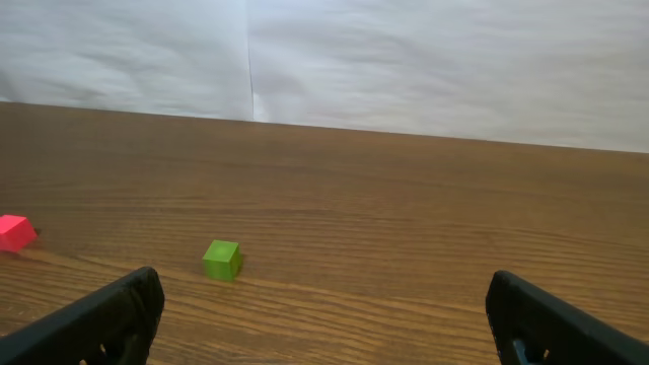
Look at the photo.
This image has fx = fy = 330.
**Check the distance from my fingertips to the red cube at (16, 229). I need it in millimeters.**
Approx. 403 mm

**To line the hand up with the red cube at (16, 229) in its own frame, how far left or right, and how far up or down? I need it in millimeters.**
Left by 324 mm, down by 129 mm

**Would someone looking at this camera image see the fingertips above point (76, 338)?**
Yes

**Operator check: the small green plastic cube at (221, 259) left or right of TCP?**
Left

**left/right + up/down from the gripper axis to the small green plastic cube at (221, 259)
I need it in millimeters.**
Left by 96 mm, down by 129 mm

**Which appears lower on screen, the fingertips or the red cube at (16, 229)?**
The fingertips

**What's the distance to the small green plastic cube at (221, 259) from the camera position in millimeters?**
Approx. 304 mm

